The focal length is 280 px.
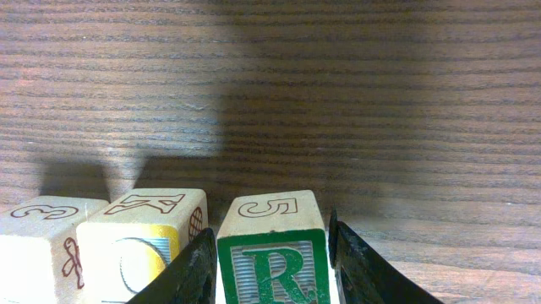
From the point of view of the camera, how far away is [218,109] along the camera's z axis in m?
0.098

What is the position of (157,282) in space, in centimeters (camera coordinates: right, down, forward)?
(-2.5, 3.0, 6.3)

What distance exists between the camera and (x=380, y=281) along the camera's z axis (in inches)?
2.37

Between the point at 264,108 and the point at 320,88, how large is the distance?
0.021m

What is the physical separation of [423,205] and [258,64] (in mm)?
79

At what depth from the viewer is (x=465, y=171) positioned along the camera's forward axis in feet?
0.320

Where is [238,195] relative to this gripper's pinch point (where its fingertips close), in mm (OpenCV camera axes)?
(-11, -18, 9)

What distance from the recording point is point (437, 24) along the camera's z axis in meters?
0.089

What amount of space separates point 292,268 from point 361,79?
0.065 metres

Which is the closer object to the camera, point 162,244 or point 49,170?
point 162,244

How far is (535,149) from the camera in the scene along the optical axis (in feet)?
0.312

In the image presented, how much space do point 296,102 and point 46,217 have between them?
0.091 meters

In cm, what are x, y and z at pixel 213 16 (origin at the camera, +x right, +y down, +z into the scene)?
(-1.8, -4.5, 9.2)

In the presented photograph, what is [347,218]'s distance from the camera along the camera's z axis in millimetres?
103

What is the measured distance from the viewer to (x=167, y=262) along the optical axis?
7.7 cm

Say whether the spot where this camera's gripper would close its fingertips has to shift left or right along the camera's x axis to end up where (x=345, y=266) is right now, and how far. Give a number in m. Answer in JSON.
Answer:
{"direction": "right", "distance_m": 0.023}

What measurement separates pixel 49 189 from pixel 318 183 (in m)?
0.105

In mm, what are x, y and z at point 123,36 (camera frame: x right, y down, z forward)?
(-50, -40, 95)

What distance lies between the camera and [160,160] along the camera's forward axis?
102 millimetres

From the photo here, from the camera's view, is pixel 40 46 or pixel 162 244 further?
pixel 40 46

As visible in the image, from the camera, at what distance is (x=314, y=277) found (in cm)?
7.8

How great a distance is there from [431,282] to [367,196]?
0.044 meters

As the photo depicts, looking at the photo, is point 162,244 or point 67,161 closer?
point 162,244

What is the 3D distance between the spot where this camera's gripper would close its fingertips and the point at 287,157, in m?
0.034
